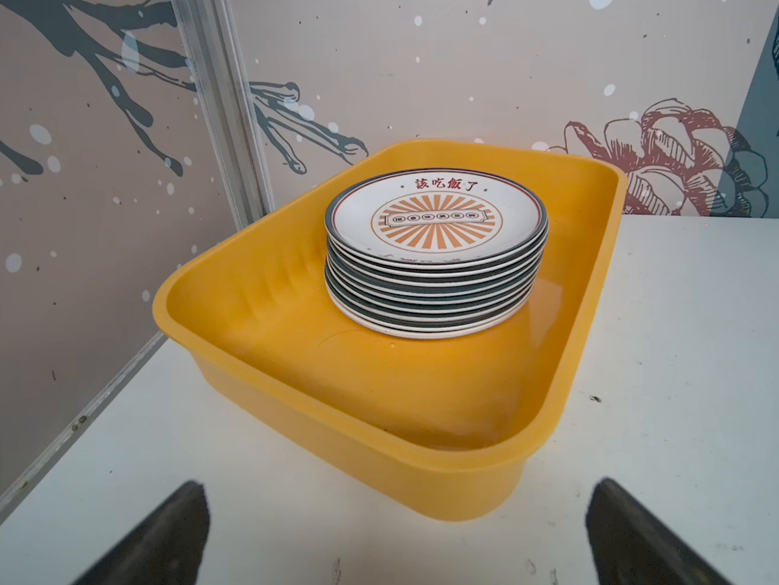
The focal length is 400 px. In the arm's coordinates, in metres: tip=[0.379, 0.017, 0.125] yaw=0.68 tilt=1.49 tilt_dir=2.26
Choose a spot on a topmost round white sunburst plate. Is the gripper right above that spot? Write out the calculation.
Topmost round white sunburst plate: pixel (436, 225)
Where the gripper would land: below the picture
Error right in the picture ≈ 0.035 m
Error up in the picture ≈ 0.250 m
Picture right, in the arm's axes = (cos(yaw), sin(yaw)) = (cos(0.68), sin(0.68)) = (0.778, 0.629)
Picture up, in the arm's axes = (-sin(yaw), cos(yaw)) = (-0.629, 0.778)
Move = error right * picture right + error up * picture up = 0.035 * (0.778, 0.629) + 0.250 * (-0.629, 0.778) = (-0.130, 0.217) m
Goal = tip + move = (0.379, 0.017) + (-0.130, 0.217) = (0.249, 0.234) m
Distance to move = sqrt((-0.130)^2 + 0.217^2) = 0.253 m
Lined up (within 0.02 m)? 0.253 >= 0.02, so no
